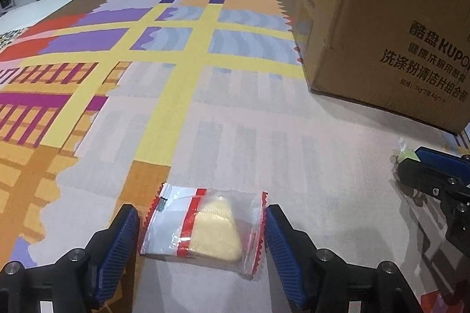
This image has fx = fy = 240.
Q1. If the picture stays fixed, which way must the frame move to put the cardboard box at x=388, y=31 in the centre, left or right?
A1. right

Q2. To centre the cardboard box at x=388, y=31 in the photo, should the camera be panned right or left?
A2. right

